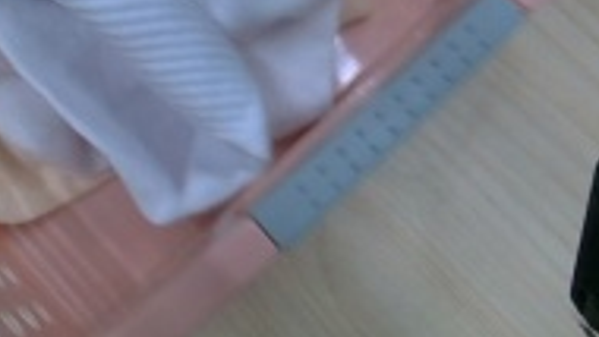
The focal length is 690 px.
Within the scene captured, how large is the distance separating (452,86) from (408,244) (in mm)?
89

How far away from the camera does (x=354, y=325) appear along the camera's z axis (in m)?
0.230

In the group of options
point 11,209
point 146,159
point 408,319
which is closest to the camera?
point 146,159

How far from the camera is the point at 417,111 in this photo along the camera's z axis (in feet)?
0.516

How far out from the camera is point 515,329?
239 mm

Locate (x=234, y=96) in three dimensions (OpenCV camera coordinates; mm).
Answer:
(-16, -18, 170)

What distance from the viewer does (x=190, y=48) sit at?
0.162 m

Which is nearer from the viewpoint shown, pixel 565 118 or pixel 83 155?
pixel 83 155

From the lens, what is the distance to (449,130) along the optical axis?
9.66 inches

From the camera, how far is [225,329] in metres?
0.223

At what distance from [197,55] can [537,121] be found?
0.138 m

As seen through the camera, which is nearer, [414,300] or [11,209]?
[11,209]

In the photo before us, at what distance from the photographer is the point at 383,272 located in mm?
234

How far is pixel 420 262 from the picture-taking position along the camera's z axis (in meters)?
0.237

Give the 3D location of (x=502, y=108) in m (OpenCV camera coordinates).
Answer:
(0.068, -0.021, 0.250)

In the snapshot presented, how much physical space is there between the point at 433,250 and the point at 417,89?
0.307 feet
